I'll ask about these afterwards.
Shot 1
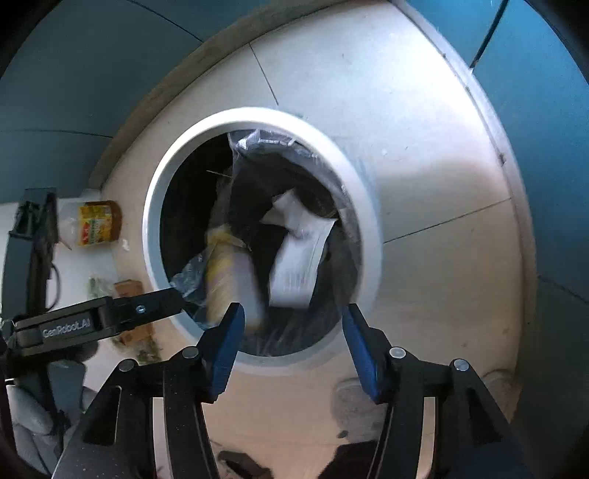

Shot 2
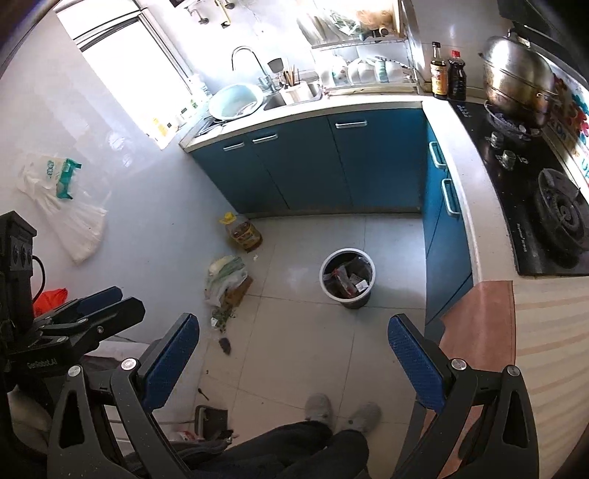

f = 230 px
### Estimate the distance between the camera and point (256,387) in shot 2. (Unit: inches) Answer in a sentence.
I'd say 42.8 inches.

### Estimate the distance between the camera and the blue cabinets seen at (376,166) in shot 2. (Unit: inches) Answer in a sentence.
It's about 38.7 inches away.

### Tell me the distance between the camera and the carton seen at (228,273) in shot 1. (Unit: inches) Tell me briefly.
9.1 inches or so.

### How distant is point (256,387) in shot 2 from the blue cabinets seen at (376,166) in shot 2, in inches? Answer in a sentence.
They're about 50.7 inches apart.

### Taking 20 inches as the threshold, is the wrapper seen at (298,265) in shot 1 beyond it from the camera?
No.

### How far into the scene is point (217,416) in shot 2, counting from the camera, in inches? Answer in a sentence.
The camera is 40.1 inches from point (217,416) in shot 2.

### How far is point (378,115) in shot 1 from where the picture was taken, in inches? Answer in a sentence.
The depth is 12.6 inches.

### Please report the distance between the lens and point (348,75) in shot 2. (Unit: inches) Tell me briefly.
Looks like 26.4 inches.

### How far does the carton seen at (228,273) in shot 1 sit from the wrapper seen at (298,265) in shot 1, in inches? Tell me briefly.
Best guess: 2.9 inches.

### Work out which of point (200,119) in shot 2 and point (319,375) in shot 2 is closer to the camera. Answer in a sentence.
Pretty sure it's point (319,375) in shot 2.

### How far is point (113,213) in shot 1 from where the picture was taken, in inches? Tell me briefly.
24.9 inches from the camera.

